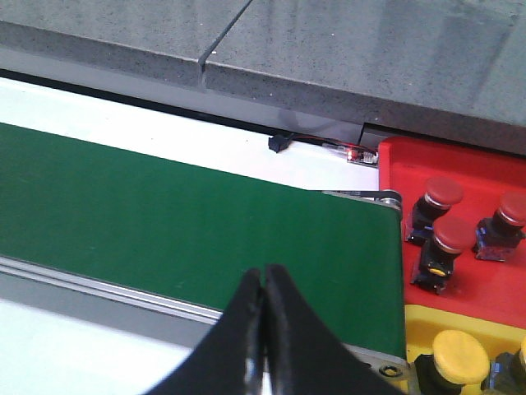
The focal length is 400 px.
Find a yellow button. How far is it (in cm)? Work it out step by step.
Position in the image: (461, 357)
Edges: (434, 357), (487, 357)
Span in pixels = 487 - 434 = 53 px
Actual span ≈ 3.7 cm
Distance from the camera = focal length * actual span / span in pixels = 400 * 3.7 / 53 = 27.9 cm
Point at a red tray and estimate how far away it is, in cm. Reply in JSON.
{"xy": [485, 290], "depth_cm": 41.4}
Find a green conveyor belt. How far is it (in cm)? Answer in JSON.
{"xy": [163, 226], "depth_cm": 35.2}
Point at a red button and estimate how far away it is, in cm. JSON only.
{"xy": [445, 189], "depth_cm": 40.7}
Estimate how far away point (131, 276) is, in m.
0.314
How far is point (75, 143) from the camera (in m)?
0.419
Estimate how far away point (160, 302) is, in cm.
30.6
